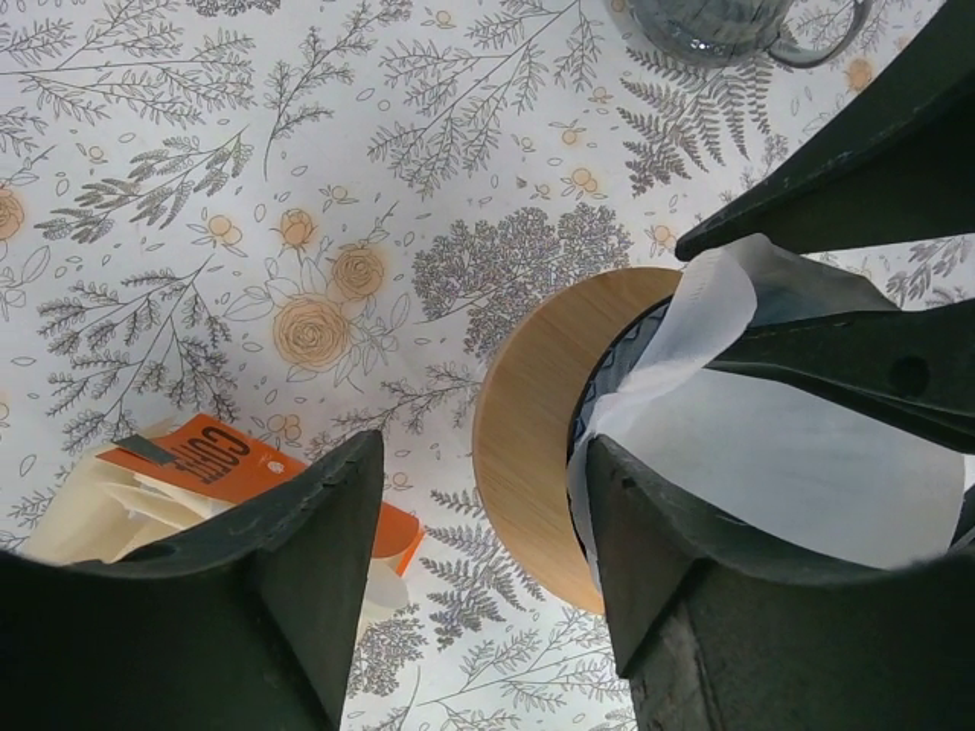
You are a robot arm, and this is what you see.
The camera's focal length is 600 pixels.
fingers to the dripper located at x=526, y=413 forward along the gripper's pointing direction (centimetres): 3.2
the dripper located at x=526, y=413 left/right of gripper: right
